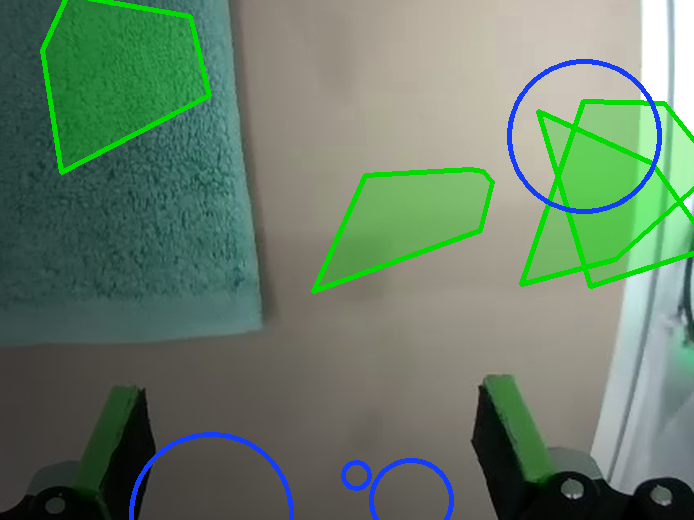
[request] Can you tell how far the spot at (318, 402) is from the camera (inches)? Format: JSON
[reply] {"answer_in": 9.2}
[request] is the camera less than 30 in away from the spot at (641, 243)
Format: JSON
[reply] {"answer": true}
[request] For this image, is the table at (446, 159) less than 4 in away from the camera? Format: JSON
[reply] {"answer": false}
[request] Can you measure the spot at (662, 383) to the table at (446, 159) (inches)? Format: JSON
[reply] {"answer_in": 13.1}
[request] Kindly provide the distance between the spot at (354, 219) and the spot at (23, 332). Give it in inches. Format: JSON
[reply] {"answer_in": 5.6}
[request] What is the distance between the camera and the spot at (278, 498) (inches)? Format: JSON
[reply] {"answer_in": 9.9}
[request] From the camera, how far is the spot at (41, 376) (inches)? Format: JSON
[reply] {"answer_in": 8.8}
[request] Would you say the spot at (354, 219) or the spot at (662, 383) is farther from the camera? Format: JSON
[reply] {"answer": "spot at (662, 383)"}
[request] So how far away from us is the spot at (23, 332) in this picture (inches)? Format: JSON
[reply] {"answer_in": 8.5}
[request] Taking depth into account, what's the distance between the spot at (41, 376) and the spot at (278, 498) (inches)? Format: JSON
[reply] {"answer_in": 4.6}
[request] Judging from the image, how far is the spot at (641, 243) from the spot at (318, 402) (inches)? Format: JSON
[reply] {"answer_in": 10.5}
